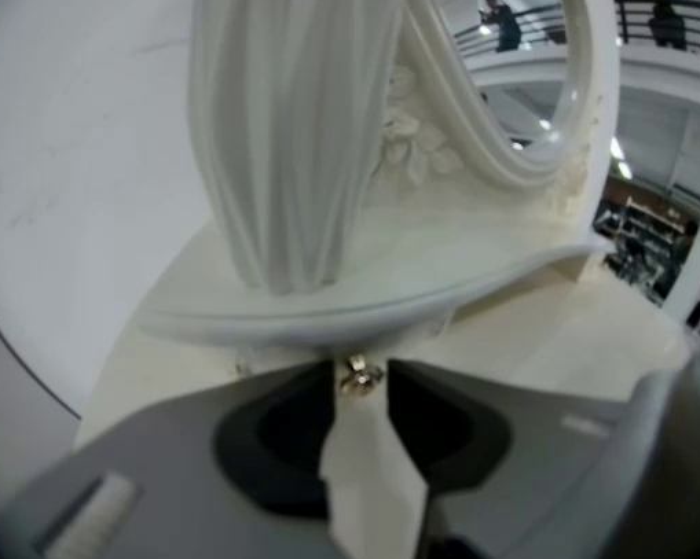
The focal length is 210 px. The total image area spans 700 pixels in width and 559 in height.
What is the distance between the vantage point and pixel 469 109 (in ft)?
0.474

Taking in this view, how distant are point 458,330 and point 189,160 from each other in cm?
30.2

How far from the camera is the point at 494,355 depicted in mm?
166

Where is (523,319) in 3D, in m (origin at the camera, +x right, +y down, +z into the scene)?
(0.209, 0.053, 0.206)

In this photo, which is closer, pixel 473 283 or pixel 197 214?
pixel 473 283

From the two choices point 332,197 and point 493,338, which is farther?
point 493,338

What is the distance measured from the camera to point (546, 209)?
0.935ft

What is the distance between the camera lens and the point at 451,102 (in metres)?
0.139

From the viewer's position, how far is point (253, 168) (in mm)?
45

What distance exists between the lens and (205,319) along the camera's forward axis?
6.4 centimetres

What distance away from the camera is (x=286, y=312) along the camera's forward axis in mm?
70

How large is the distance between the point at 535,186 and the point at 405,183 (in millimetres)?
245

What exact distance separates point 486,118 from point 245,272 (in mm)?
257

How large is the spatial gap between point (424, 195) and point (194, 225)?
240mm

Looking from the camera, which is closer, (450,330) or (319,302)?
(319,302)

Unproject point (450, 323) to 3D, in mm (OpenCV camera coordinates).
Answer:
(101, 46, 196)

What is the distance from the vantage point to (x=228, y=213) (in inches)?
2.12

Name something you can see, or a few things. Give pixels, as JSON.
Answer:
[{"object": "little metal drawer knob", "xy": [359, 378]}]
